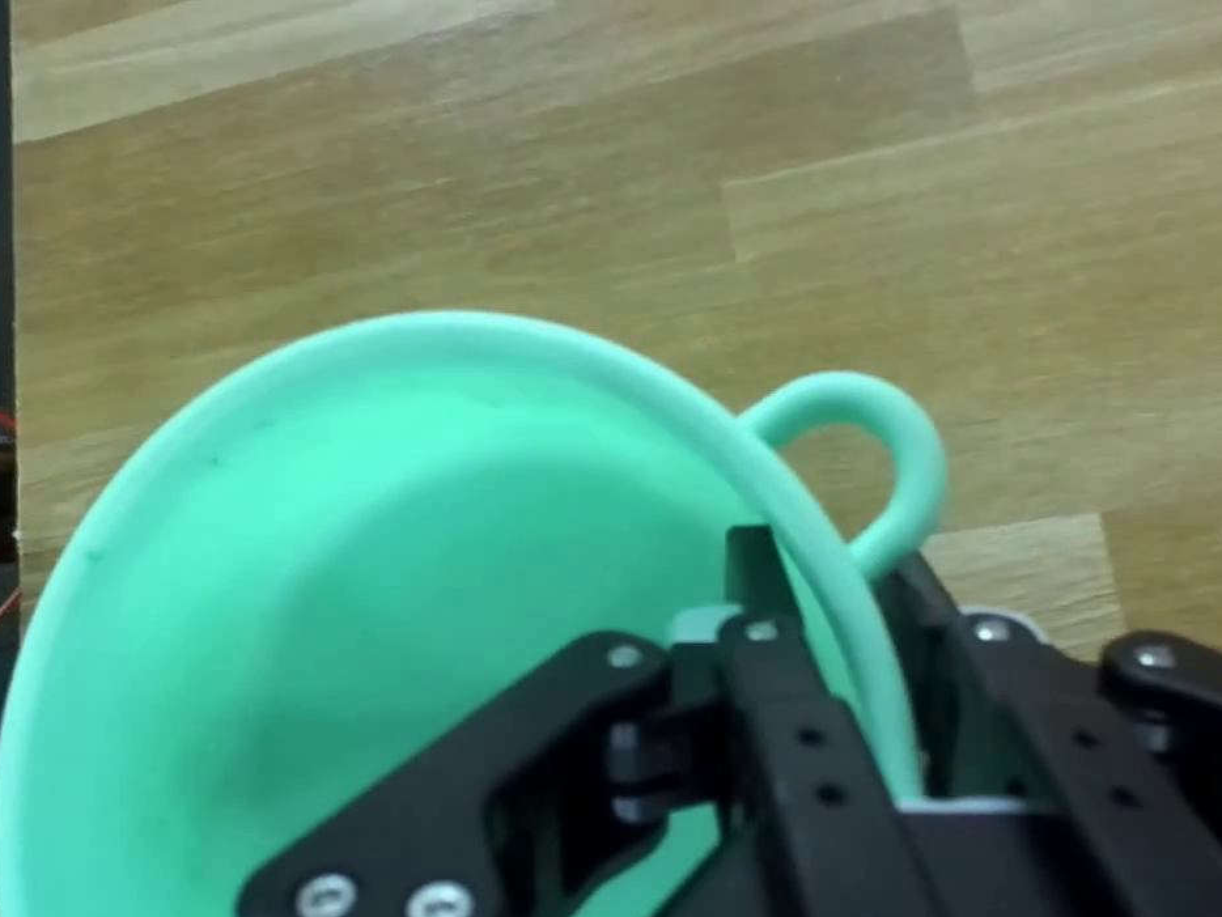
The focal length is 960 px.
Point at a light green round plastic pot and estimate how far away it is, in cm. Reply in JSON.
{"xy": [445, 495], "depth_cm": 18.1}
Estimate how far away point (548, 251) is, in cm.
21.2
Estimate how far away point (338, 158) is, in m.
0.228
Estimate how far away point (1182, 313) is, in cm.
18.2
